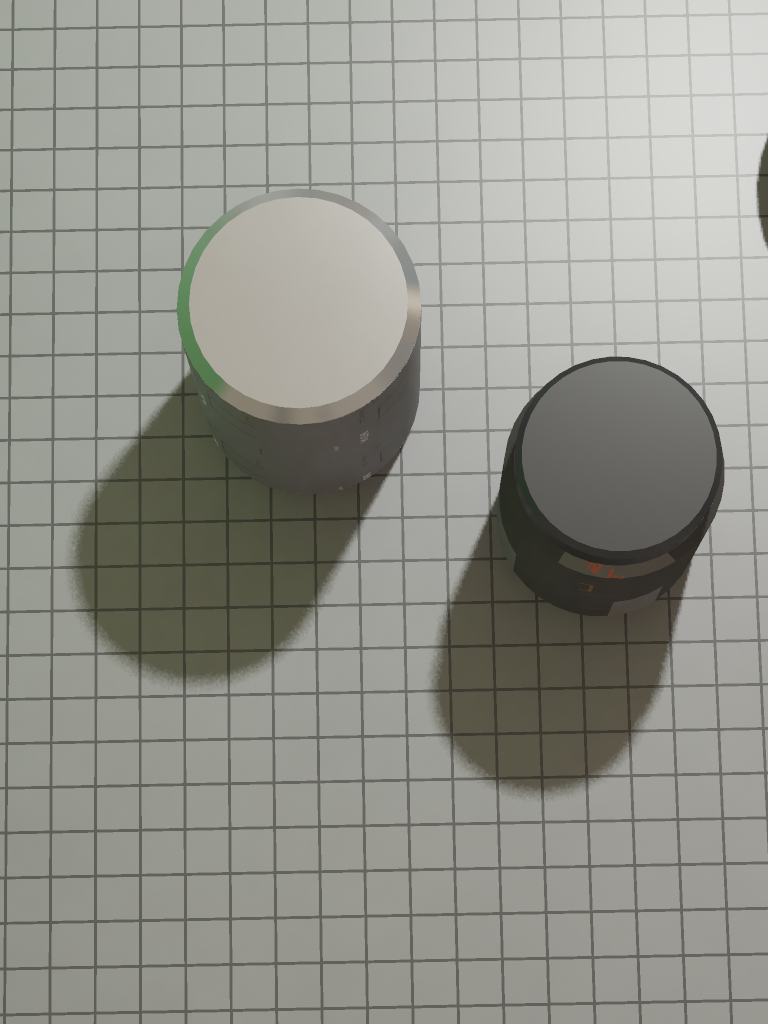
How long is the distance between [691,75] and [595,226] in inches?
2.54

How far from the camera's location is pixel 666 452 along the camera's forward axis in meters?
0.829

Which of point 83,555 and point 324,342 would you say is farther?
point 83,555

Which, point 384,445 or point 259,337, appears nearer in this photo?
point 259,337

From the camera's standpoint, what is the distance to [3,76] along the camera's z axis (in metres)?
0.957

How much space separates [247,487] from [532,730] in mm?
126

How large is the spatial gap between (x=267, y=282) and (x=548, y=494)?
0.106m

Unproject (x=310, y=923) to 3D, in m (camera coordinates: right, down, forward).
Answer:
(-0.024, 0.135, 0.898)

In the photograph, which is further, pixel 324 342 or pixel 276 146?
pixel 276 146

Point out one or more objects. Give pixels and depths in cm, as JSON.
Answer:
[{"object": "can", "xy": [303, 339], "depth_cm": 82.4}]

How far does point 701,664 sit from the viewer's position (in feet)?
2.998

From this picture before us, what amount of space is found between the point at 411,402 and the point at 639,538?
0.105m

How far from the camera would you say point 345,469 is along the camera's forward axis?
2.932ft

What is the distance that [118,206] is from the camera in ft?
3.108

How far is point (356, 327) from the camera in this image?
0.824m

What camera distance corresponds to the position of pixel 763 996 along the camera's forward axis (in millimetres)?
892

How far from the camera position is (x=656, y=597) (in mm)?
907

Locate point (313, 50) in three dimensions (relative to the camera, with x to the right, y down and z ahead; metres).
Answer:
(-0.025, -0.161, 0.958)
